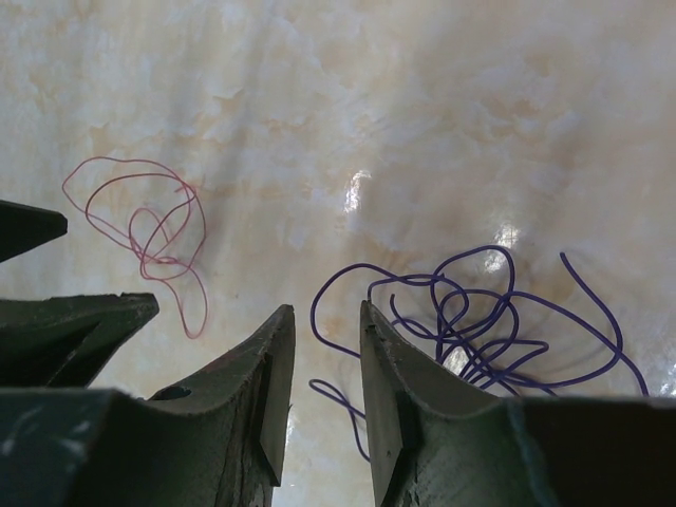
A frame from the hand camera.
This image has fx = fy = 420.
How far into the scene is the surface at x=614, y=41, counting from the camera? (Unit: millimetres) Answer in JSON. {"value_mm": 157}
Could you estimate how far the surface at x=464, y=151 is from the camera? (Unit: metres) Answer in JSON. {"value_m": 0.188}
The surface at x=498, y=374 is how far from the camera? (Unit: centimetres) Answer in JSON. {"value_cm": 18.4}
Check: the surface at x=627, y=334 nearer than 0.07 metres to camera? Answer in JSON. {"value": false}
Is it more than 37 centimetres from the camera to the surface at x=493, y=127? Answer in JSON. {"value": false}
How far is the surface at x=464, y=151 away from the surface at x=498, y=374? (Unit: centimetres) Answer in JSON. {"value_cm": 10.2}
